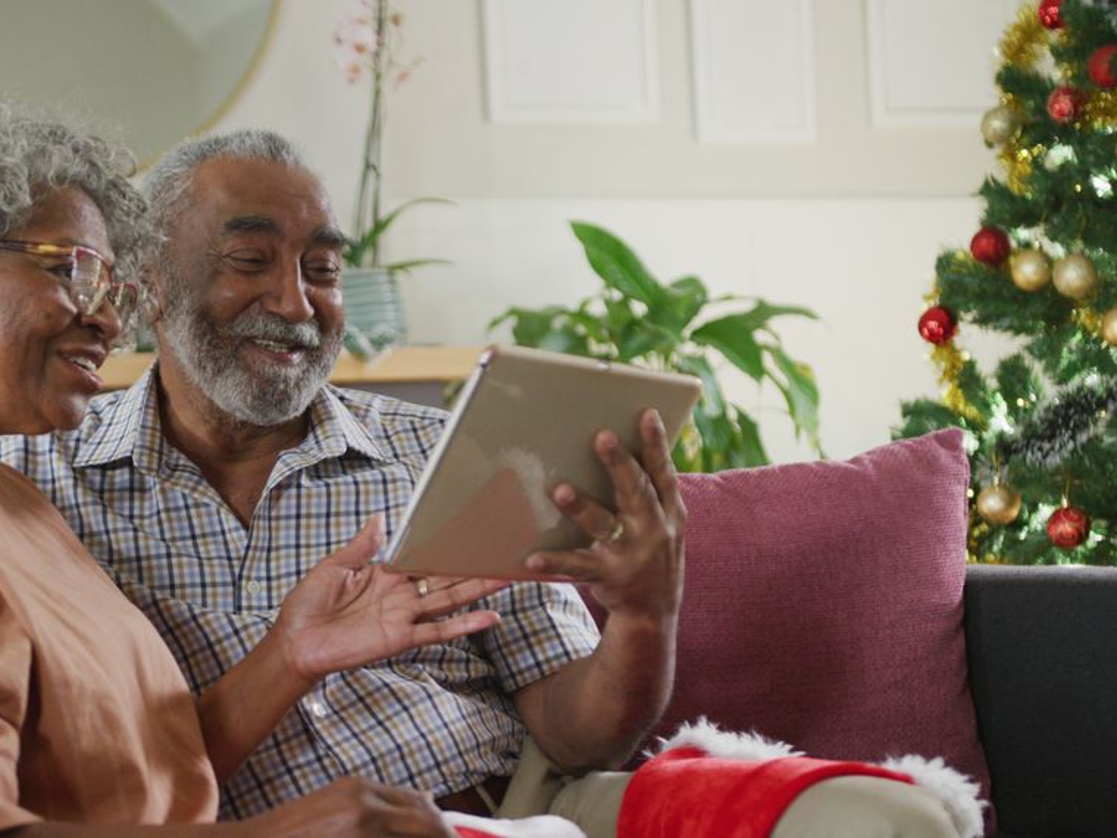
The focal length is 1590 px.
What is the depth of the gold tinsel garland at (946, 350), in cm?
286.9
